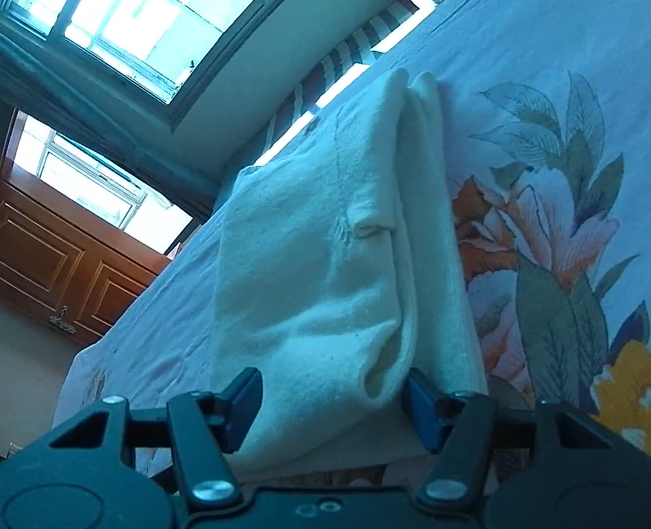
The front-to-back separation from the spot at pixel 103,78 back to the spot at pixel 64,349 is 35 centimeters.
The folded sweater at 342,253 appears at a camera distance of 18 centimeters.
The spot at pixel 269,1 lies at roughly 152 centimeters from the camera.
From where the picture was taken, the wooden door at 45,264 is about 216 centimeters away.
